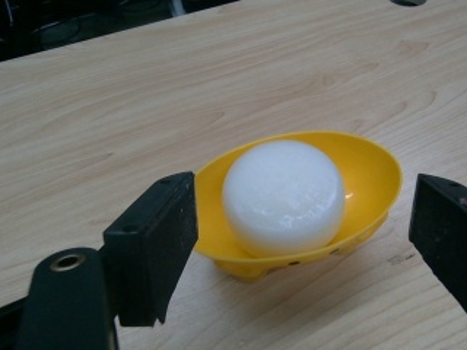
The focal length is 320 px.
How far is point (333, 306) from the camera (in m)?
0.19
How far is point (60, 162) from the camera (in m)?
0.25
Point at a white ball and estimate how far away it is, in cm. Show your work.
Location: (282, 184)
Endpoints: (224, 198), (343, 198)
Apparent size = 343 - 224 = 119 px
True size ≈ 6.2 cm
Distance from the camera = focal length × true size / apparent size = 320 × 6.2 / 119 = 16.7 cm
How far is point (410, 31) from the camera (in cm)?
34.7
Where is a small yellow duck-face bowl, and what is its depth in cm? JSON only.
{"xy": [368, 166], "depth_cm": 19.4}
